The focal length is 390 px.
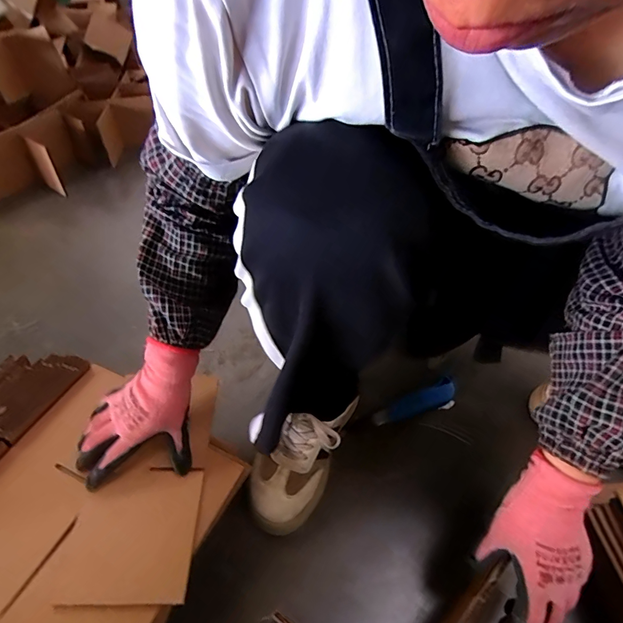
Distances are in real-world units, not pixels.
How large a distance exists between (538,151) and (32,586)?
0.551 meters

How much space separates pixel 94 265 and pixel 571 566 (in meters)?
0.981

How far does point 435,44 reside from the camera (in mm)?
162

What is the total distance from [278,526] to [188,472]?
129 millimetres

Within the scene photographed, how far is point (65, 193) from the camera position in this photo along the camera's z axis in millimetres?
992

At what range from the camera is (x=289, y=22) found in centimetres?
18.4

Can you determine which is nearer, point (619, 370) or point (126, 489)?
point (619, 370)

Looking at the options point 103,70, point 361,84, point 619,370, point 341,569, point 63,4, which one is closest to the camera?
point 361,84

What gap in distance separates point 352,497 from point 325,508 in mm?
41

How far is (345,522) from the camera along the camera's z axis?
1.692ft

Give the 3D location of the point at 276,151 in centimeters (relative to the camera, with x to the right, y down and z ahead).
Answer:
(-2.0, -9.0, 22.3)

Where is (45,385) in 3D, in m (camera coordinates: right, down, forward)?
(-0.350, 0.098, 0.509)

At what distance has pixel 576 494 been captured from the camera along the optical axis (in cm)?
33.5

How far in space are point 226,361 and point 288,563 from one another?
0.319 m

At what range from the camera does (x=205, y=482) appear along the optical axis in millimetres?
443

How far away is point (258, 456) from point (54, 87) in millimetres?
1242

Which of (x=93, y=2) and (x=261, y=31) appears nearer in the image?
(x=261, y=31)

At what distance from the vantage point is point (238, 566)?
18.32 inches

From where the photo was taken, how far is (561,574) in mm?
330

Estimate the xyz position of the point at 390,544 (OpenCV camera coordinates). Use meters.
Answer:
(0.101, 0.303, 0.503)

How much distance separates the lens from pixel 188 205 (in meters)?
0.393

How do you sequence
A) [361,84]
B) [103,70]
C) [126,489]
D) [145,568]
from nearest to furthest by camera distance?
[361,84] → [145,568] → [126,489] → [103,70]

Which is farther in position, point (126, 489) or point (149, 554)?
point (126, 489)
